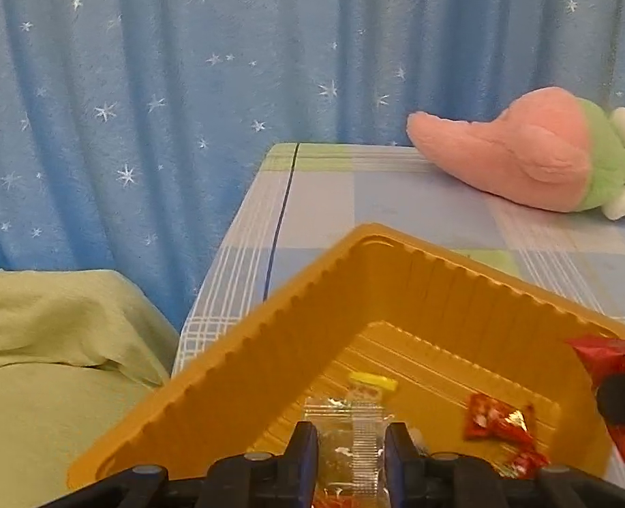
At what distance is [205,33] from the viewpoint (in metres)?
0.670

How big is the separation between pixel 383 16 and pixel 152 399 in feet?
1.934

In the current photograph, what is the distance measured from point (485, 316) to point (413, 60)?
474 mm

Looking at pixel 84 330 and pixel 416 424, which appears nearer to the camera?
pixel 416 424

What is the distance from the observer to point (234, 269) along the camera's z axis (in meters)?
0.450

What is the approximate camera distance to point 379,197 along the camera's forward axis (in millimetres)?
558

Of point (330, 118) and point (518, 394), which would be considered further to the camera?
point (330, 118)

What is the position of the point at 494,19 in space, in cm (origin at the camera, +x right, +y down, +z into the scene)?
(26.6, -36.4, 68.2)

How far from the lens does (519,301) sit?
1.023ft

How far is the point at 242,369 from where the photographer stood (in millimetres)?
284

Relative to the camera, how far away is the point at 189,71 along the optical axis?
0.708 metres

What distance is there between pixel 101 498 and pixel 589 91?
741mm

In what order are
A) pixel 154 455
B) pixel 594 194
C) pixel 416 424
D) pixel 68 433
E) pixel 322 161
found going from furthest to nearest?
pixel 68 433, pixel 322 161, pixel 594 194, pixel 416 424, pixel 154 455

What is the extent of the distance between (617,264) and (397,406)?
0.965ft

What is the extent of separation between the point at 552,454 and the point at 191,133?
26.68 inches

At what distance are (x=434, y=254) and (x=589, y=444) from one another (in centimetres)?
16.7

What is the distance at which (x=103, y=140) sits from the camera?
2.458ft

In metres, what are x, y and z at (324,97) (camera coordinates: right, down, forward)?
(0.014, -0.224, 0.702)

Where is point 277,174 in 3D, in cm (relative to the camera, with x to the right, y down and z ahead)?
(-4.3, -9.6, 61.3)

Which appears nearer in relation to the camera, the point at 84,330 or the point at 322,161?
the point at 322,161

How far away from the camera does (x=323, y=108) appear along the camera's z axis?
71.3cm

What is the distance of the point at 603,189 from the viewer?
1.524 ft

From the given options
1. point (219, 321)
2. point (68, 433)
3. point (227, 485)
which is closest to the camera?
point (227, 485)
